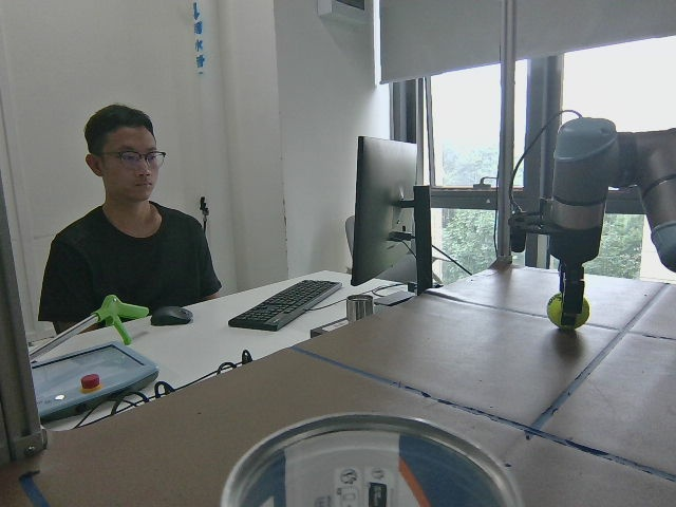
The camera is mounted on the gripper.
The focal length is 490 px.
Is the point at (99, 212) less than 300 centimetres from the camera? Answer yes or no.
yes
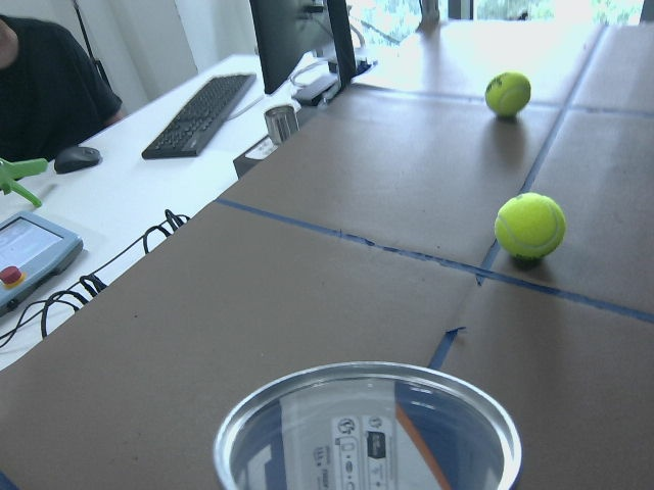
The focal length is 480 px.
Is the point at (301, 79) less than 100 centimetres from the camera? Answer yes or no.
no
